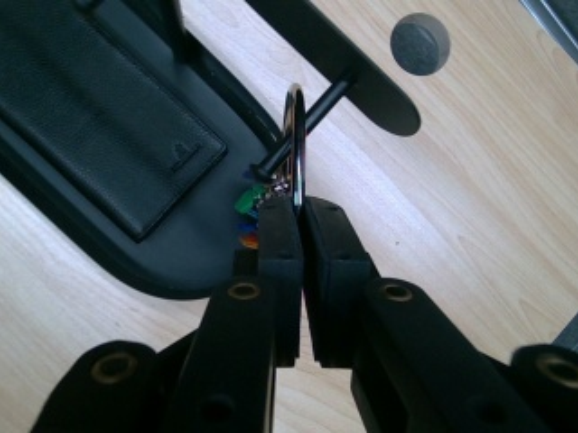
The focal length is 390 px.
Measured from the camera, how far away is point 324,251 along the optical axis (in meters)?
0.083

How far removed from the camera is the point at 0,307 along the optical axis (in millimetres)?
271

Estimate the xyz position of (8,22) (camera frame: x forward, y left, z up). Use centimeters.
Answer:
(26.7, 20.1, 13.9)

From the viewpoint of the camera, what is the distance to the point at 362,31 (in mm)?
310

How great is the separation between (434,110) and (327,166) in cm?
9.9

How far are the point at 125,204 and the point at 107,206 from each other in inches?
0.49

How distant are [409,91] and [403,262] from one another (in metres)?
0.137

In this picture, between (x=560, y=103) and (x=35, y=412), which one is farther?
(x=560, y=103)

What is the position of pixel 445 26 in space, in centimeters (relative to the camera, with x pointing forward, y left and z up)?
(32.1, -12.5, 15.3)

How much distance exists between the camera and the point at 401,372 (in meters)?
0.058

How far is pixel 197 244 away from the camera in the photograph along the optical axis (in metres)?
0.291

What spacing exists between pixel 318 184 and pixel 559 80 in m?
0.222

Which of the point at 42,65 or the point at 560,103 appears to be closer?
the point at 42,65

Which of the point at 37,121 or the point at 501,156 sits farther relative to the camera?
the point at 501,156

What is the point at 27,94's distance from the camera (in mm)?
267

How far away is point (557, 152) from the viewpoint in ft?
1.113

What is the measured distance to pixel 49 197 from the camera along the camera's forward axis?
0.274 meters
